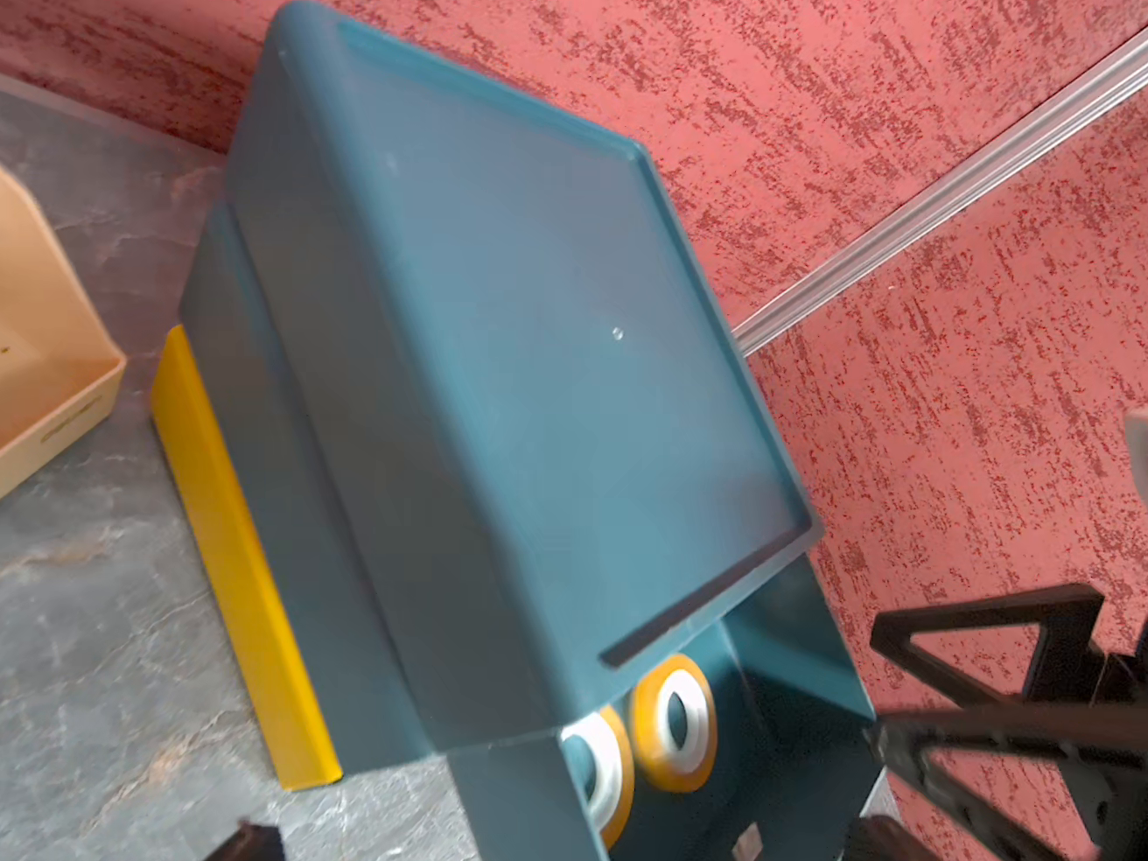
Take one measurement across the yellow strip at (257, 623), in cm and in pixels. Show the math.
Physical size ≈ 19.6 cm
Edges: (163, 354), (314, 786)
Size in the image = √((314 - 163)² + (786 - 354)²) = 458 px
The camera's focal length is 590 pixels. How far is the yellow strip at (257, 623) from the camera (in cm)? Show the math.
Depth = focal length · physical size / size in the image = 590 · 19.6 / 458 = 25.2 cm
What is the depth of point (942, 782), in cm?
17.1
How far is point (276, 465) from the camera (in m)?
0.218
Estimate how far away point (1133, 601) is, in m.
0.602
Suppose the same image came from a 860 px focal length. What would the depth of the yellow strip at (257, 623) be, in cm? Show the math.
Depth = focal length · physical size / size in the image = 860 · 19.6 / 458 = 36.8 cm
